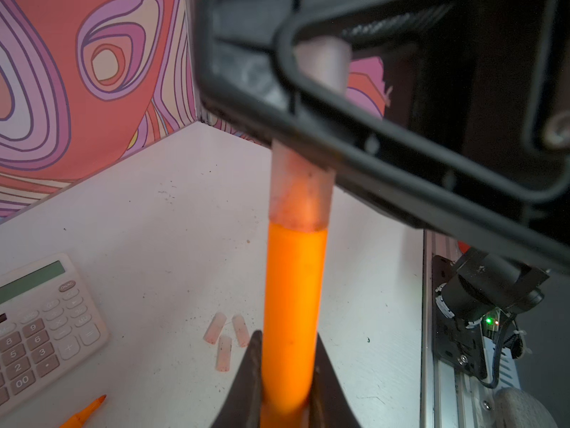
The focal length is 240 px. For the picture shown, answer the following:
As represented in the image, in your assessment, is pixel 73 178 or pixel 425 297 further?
pixel 73 178

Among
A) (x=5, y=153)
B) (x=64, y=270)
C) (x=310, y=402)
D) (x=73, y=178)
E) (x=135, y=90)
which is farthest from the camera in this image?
(x=135, y=90)

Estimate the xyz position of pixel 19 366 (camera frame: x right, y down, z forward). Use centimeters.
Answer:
(-30.0, 16.0, 26.8)

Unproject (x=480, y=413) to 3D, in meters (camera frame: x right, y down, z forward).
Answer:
(0.253, 0.241, 0.317)

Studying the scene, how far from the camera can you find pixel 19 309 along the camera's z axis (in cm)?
29.8

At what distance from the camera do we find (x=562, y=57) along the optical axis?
4.8cm

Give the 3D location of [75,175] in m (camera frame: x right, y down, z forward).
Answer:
(-0.464, -0.080, 0.521)

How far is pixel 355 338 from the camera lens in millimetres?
363

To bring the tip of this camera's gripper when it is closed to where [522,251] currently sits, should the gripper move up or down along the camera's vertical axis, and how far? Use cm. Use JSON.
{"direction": "up", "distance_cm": 4.2}

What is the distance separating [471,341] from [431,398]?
109 millimetres

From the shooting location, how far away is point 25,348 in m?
0.28

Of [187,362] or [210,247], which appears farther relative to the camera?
[210,247]

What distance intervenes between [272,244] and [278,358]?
29 millimetres

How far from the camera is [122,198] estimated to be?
487 millimetres

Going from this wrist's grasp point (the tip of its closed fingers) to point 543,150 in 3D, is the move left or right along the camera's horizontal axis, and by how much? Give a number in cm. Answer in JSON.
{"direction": "right", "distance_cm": 5.6}

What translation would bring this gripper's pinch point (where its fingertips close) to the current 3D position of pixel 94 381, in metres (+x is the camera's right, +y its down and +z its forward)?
(-0.224, 0.135, 0.188)

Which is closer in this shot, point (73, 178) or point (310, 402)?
point (310, 402)

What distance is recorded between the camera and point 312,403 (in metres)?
0.06

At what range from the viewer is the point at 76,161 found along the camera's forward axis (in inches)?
20.25

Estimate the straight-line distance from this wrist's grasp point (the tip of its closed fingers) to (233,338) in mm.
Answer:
278

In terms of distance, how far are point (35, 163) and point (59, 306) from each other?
1.018ft

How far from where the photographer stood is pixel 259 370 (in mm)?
67

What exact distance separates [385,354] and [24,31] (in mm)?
745

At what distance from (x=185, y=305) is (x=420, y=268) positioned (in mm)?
430

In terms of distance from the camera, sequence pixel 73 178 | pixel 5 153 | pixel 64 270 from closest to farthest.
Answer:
pixel 64 270, pixel 5 153, pixel 73 178

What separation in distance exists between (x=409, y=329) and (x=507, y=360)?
14.4cm

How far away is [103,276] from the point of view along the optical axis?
369mm
